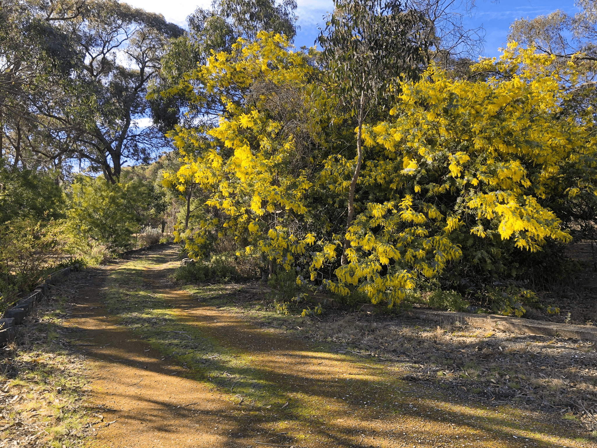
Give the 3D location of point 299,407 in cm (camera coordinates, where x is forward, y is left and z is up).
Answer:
(339, -1, -177)

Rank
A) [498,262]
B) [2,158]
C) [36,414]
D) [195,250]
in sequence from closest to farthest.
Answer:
1. [36,414]
2. [498,262]
3. [195,250]
4. [2,158]

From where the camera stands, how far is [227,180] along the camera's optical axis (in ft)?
27.6

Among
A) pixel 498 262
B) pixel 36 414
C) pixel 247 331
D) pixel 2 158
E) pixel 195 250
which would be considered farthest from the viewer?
pixel 2 158

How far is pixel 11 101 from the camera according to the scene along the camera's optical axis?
10352mm

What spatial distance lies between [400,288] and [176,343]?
3.82 m

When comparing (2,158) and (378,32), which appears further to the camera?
(2,158)

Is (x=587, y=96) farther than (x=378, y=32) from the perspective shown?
Yes

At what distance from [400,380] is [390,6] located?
5.90m

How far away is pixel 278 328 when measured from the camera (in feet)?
19.5

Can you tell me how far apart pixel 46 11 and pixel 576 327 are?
1918 cm

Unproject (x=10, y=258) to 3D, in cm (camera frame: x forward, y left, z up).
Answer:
(639, 523, -62)

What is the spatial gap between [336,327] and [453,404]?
263cm

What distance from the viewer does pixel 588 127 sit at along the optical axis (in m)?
8.14

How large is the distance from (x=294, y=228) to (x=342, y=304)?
1891 mm

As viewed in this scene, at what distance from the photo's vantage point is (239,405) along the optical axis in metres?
3.41

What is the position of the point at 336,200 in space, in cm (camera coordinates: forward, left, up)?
(794, -86, 52)

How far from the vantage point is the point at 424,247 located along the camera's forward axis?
6312mm

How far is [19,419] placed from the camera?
3.06 metres

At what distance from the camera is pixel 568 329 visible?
526cm

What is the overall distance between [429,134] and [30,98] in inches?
446

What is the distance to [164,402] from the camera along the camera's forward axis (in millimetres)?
3463

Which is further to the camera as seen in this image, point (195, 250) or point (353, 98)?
point (195, 250)
